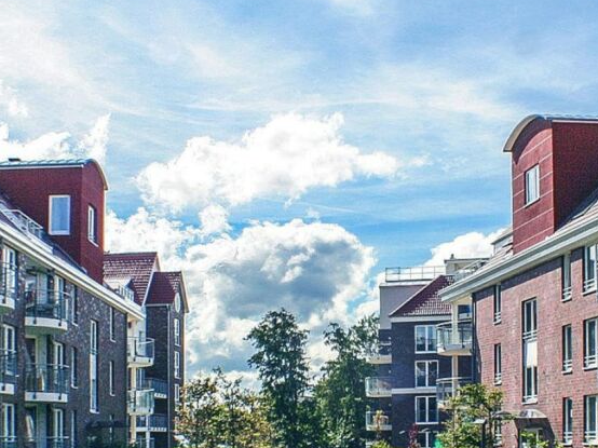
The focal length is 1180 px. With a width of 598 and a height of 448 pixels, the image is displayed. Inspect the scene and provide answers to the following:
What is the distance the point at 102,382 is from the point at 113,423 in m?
2.27

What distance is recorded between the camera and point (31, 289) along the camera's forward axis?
3699cm

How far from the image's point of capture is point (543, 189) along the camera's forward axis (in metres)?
39.1

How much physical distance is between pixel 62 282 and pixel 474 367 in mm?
17598

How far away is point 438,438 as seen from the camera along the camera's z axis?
45.9 metres

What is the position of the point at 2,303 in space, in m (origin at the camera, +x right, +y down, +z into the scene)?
(-8.08, 2.18, 31.87)

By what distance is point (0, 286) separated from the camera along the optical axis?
32.0 m

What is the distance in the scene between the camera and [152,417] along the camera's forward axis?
64298 millimetres

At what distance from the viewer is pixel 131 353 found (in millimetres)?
53842

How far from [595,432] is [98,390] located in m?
20.1

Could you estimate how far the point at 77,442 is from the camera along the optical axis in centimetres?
4152

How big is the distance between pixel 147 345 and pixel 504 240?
19269 millimetres

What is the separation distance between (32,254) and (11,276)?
2210 mm

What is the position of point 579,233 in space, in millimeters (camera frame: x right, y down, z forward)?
(8182, 296, 35202)

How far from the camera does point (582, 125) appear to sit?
37.8 m

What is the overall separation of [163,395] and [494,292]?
23.9m

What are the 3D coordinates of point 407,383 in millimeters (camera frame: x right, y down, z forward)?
(6569, 9728, 72272)

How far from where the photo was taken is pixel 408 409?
72.6 m
